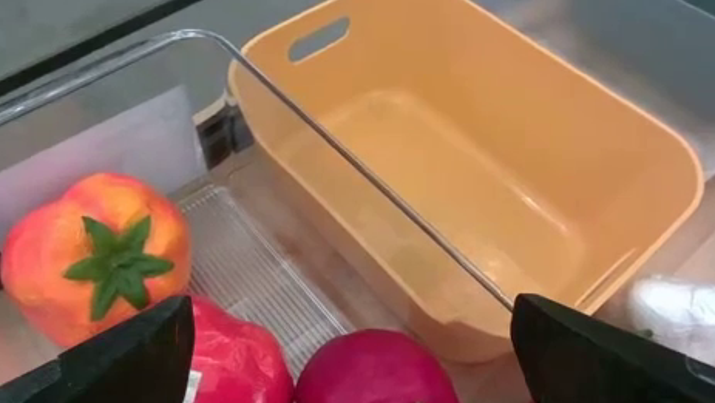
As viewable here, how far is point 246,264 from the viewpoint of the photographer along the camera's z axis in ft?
0.90

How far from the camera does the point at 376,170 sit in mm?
321

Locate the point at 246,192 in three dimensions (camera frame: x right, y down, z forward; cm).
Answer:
(-6.8, -0.5, 29.9)

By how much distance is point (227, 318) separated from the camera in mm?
195

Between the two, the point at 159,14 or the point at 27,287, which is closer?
the point at 27,287

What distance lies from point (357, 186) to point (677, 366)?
9.58 inches

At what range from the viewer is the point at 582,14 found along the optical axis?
0.38m

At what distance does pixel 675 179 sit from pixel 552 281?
7.9 cm

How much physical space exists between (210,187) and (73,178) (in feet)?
0.27

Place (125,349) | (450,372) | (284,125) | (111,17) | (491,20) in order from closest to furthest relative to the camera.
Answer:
(125,349) < (450,372) < (491,20) < (284,125) < (111,17)

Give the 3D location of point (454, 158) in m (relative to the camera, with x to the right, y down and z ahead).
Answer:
(0.061, -0.027, 0.331)

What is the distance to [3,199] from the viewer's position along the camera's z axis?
0.689ft

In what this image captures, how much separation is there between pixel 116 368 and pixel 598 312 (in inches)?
9.66

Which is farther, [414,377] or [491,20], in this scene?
[491,20]

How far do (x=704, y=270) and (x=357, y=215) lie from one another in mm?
201

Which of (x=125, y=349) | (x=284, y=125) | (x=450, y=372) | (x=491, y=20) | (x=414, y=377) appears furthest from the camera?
(x=284, y=125)

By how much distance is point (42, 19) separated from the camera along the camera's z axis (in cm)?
164.3

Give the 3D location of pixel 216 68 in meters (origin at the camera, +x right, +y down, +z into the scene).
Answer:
(-0.069, -0.065, 0.244)

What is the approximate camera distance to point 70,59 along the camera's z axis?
1.54 meters

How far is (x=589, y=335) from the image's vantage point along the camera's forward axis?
86 millimetres

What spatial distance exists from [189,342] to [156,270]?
0.12 meters

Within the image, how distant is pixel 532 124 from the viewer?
0.30 metres

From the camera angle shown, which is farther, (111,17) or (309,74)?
(111,17)
